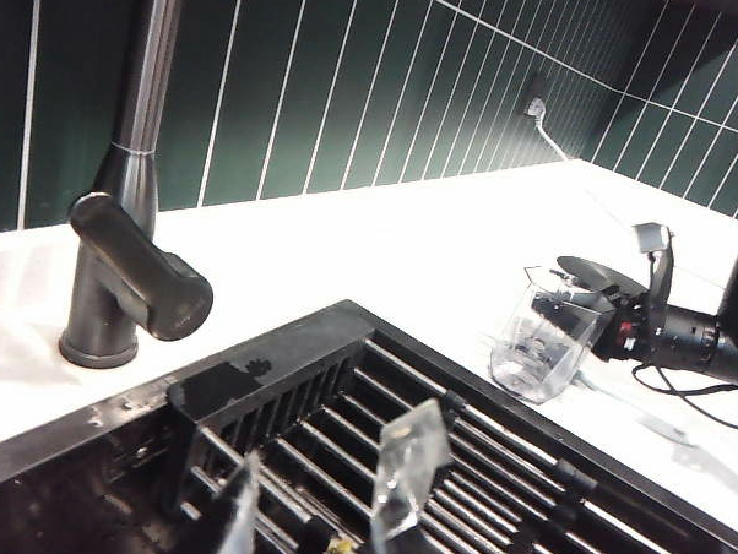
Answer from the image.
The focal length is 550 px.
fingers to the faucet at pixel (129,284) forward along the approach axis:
0.179 meters.
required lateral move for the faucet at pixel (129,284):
Left.
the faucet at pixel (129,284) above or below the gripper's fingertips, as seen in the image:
Above.
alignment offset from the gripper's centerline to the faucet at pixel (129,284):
0.113 meters to the left and 0.066 meters down.
